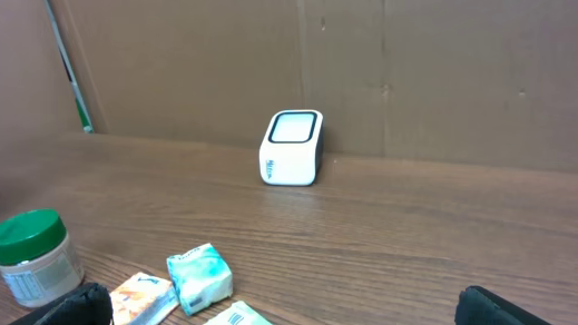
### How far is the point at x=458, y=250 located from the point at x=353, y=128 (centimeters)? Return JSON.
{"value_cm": 31.3}

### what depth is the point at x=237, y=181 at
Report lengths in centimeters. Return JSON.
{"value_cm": 60.8}

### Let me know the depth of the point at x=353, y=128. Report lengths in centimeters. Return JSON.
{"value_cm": 65.1}

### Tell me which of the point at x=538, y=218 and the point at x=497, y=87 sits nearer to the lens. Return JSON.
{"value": "point at x=538, y=218"}

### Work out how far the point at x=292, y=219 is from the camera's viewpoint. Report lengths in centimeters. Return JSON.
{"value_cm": 48.2}

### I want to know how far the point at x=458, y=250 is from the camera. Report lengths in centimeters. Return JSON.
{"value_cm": 38.9}

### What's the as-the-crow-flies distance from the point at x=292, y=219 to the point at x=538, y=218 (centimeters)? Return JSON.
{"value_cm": 29.8}

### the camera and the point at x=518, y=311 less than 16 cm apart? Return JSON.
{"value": true}

